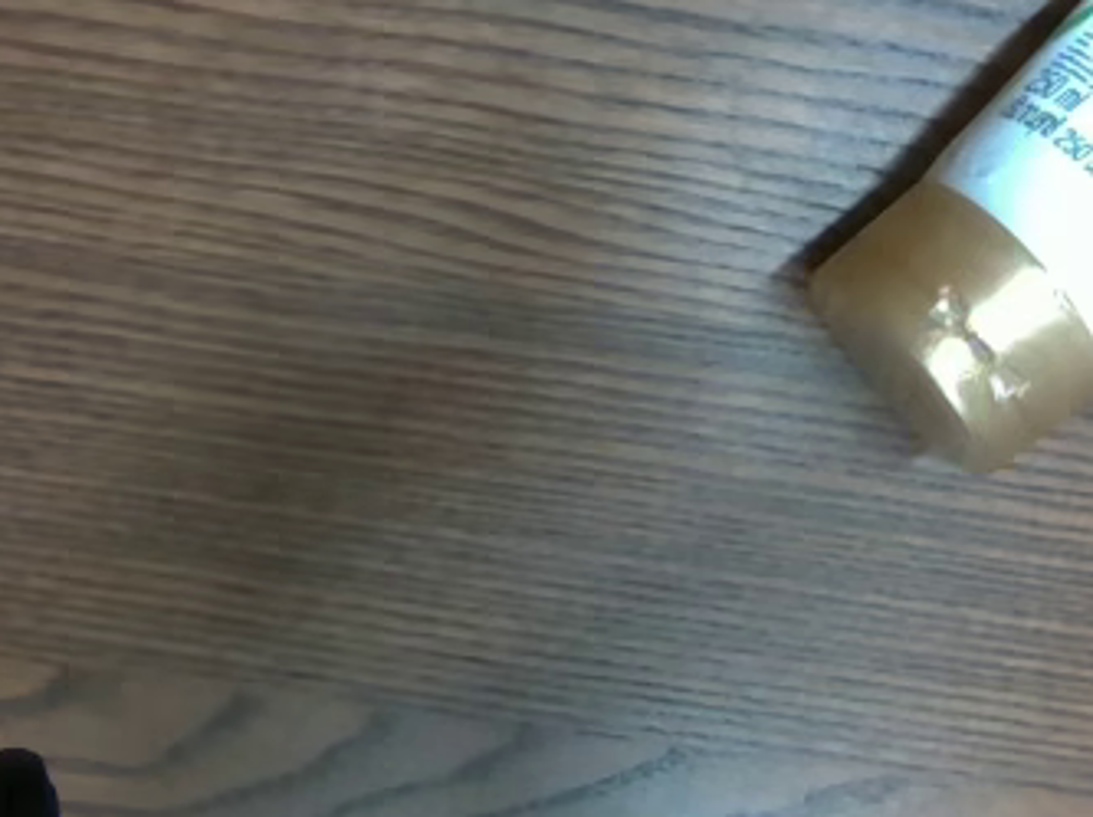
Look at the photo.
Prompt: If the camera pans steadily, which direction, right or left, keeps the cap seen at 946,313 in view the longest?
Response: right

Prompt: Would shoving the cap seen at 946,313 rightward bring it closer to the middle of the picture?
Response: no

